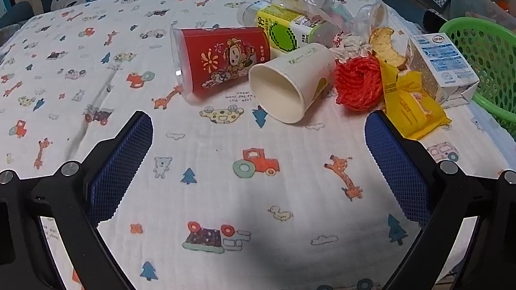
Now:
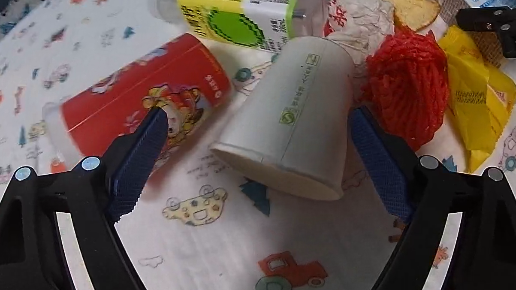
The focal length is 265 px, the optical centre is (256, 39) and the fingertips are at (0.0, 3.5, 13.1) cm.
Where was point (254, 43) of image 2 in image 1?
[290, 49]
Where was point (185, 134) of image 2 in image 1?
[237, 69]
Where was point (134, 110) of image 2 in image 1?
[221, 42]
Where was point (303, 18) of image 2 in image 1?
[317, 36]
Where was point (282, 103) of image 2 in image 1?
[291, 58]
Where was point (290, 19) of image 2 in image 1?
[311, 35]
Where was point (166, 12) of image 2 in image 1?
[246, 21]
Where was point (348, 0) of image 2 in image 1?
[346, 37]
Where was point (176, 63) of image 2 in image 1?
[249, 34]
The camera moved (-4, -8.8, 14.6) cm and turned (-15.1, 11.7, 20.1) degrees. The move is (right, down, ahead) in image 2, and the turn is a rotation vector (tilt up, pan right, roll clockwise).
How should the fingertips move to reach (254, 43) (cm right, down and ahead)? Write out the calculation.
Match in image 1: (290, 49)
Lens distortion: small
Without the rotation = (290, 49) rotated by (15.1, -11.7, -20.1) degrees = (226, -24)
Disparity in y = -24 - 43 = -67 px
Pixels from centre = -24 - 39 = -63 px
Depth = (focal length * move down - pixels from centre * move ahead) / disparity = (265 * (-8.8) - (-63) * 14.6) / (-67) = (-2332 - (-919.8)) / (-67) = -1412.2 / (-67) = 21.1 cm
Right of the camera = (x - centre x) * depth / focal length = (254 - 256) * 21.1 / 265 = -0.2 cm
Down from the camera = (y - centre y) * depth / focal length = (43 - 39) * 21.1 / 265 = 0.3 cm
Offset = (right, down, depth) - fingertips = (-0.2, 0.3, 21.1) - (0.0, 3.5, 13.1) = (-0.2, -3.2, 8.0) cm
If I closed now, would that point be between the fingertips? no
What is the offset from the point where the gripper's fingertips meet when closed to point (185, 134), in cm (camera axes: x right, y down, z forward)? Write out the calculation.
Match in image 1: (237, 69)
Lens distortion: small
Without the rotation = (237, 69) rotated by (15.1, -11.7, -20.1) degrees = (181, 14)
Disparity in y = 14 - 134 = -120 px
Pixels from centre = 14 - 39 = -25 px
Depth = (focal length * move down - pixels from centre * move ahead) / disparity = (265 * (-8.8) - (-25) * 14.6) / (-120) = (-2332 - (-365)) / (-120) = -1967 / (-120) = 16.4 cm
Right of the camera ≈ -4.7 cm
Down from the camera ≈ 6.3 cm
Offset = (right, down, depth) - fingertips = (-4.7, 6.3, 16.4) - (0.0, 3.5, 13.1) = (-4.7, 2.8, 3.3) cm
If I closed now, would that point be between the fingertips? no
